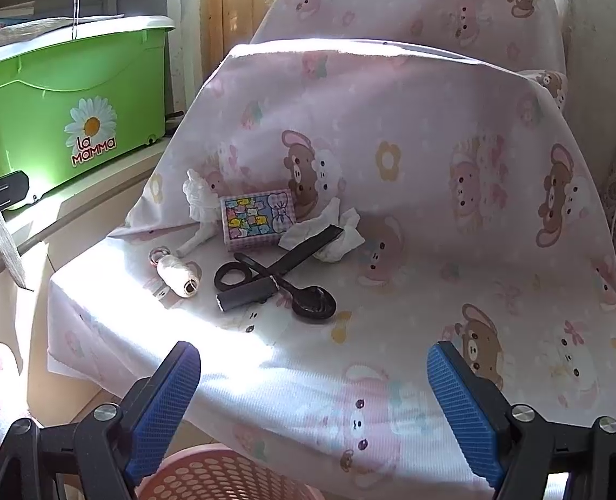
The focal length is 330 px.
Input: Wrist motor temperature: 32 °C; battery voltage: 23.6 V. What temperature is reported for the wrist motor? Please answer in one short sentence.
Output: The wrist motor temperature is reported as 32 °C.
Input: Find the depth of the spot near x=313, y=304.
Output: Roughly 10.3 in.
Input: Distance, the patterned small box near x=259, y=220 to the twisted white tissue near x=199, y=201?
Output: Roughly 2.9 in.
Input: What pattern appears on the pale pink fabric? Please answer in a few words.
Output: Cartoon animals and flowers
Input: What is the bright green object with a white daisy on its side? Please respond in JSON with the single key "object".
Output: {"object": "plastic tub"}
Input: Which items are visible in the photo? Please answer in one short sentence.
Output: The view includes a green tub, a small colourful box, white tissues, a pale spool of thread, black-handled items, a pink basket and a patterned cloth.
